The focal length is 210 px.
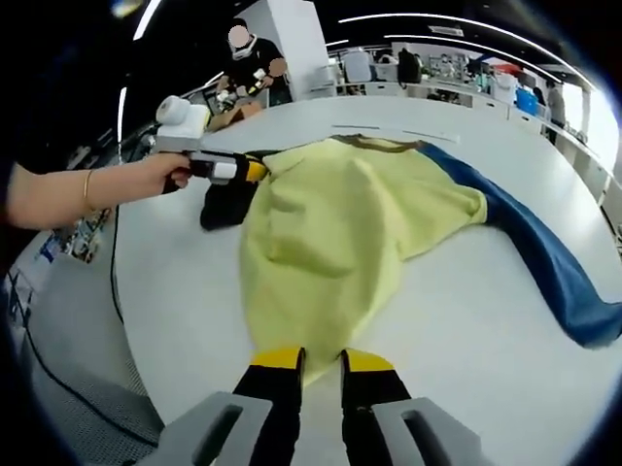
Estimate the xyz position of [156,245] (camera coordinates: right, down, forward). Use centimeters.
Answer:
(-27.4, -1.1, 26.8)

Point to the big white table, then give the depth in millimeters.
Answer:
[466, 329], 102 millimeters

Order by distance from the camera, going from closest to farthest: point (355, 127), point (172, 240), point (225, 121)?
point (172, 240)
point (355, 127)
point (225, 121)

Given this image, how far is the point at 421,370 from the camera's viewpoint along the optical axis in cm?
9.7

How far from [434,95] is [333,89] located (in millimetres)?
2731

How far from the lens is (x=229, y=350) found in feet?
0.421

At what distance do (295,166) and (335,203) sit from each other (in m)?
0.090

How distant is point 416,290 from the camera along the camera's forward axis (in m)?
0.131

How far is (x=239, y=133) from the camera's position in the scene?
26.43 inches

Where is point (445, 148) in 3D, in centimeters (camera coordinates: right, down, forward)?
(22.0, -18.1, 27.6)

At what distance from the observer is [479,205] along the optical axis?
14.9 cm

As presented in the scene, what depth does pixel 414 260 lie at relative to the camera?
14.9cm

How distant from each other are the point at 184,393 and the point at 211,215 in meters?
0.223

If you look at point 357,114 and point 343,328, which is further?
point 357,114

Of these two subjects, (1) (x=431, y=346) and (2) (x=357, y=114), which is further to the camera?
(2) (x=357, y=114)

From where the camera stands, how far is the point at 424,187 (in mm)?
174

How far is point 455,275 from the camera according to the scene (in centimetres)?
13.1

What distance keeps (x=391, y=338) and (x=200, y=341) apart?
147mm
